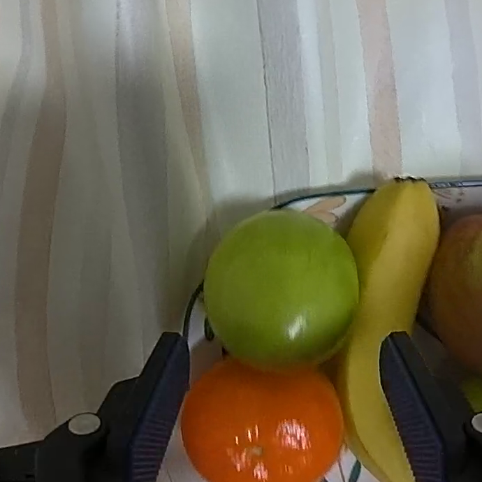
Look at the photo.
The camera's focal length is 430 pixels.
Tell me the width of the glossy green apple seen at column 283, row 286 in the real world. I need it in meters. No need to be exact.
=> Around 0.05 meters
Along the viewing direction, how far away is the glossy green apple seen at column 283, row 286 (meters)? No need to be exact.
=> Around 0.13 meters
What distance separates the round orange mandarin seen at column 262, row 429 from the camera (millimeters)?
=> Around 137 millimeters
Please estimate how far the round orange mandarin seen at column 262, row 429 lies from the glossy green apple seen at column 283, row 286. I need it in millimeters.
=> Around 54 millimeters
